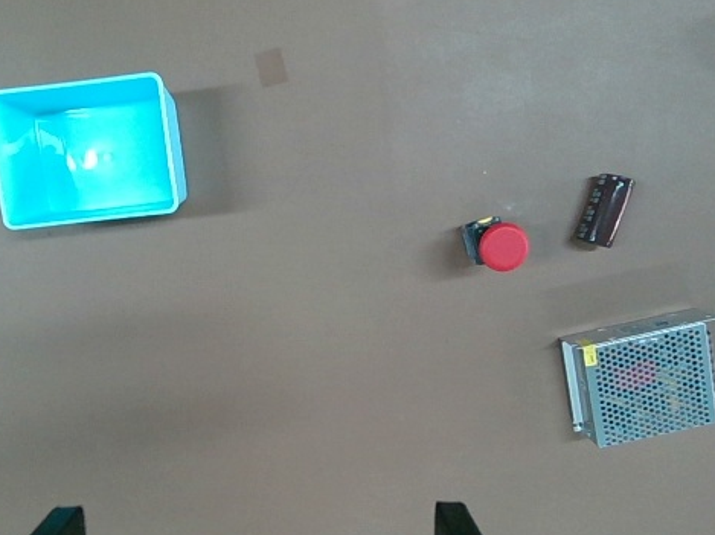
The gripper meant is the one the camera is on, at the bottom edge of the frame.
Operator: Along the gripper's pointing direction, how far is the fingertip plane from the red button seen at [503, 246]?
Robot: The approach depth from the fingertips to the red button seen at [503, 246] is about 30.8cm.
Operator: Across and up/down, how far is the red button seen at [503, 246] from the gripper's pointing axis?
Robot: Aligning the claw with the red button seen at [503, 246] in the gripper's own frame takes 17.0cm right and 7.4cm up.
